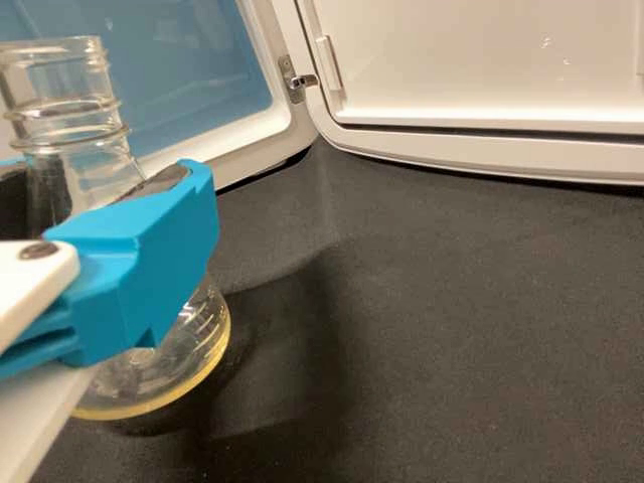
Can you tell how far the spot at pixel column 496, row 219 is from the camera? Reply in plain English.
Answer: The camera's distance to the spot at pixel column 496, row 219 comes out to 21.1 centimeters.
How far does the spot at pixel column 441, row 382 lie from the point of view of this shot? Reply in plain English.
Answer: Along the camera's viewing axis, the spot at pixel column 441, row 382 is 14.9 centimeters out.
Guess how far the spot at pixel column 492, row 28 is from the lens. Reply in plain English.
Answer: Seen from the camera, the spot at pixel column 492, row 28 lies at a depth of 20.1 centimeters.
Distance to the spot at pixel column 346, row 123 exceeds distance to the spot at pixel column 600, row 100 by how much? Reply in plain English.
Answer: Along the depth axis, the spot at pixel column 346, row 123 lies beyond the spot at pixel column 600, row 100 by 13.2 centimeters.
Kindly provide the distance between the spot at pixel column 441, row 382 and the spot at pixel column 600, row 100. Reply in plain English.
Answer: The direct distance between the spot at pixel column 441, row 382 and the spot at pixel column 600, row 100 works out to 13.5 centimeters.
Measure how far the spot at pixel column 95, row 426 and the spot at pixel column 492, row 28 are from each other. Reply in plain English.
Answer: The Euclidean distance from the spot at pixel column 95, row 426 to the spot at pixel column 492, row 28 measures 24.4 centimeters.
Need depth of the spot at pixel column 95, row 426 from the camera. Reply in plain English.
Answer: Relative to the camera, the spot at pixel column 95, row 426 sits at a depth of 18.2 centimeters.
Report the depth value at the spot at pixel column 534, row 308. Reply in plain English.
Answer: The spot at pixel column 534, row 308 is at a depth of 16.2 centimeters.
